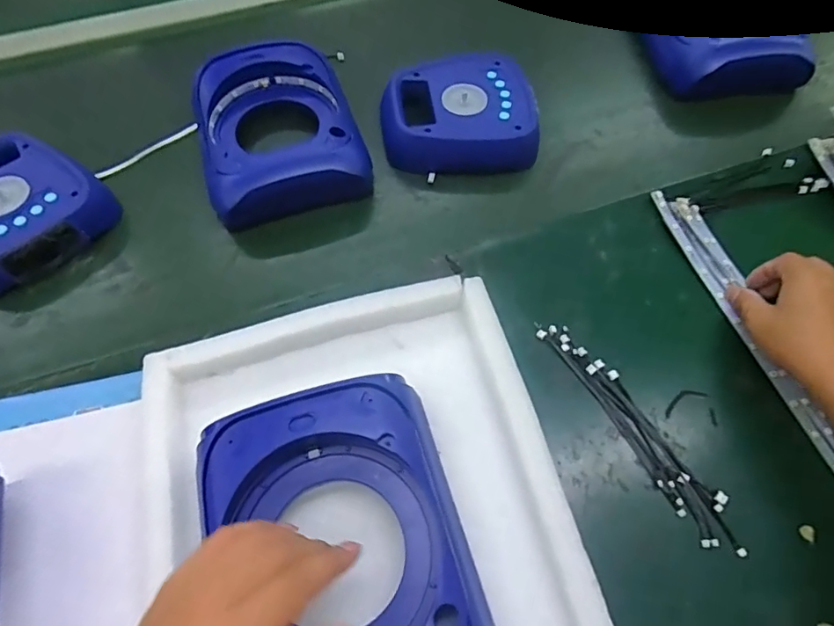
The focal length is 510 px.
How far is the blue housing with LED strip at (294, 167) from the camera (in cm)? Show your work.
Endpoints: (252, 45), (298, 213)
Actual size ≈ 19.9 cm
Size in pixels = √((298 - 252)² + (213 - 45)²) = 174 px
Depth = focal length × actual size / size in pixels = 510 × 19.9 / 174 = 58.3 cm
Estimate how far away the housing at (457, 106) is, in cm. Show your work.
Endpoints: (380, 117), (539, 117)
Actual size ≈ 19.0 cm
Size in pixels = 539 - 380 = 159 px
Depth = focal length × actual size / size in pixels = 510 × 19.0 / 159 = 60.9 cm
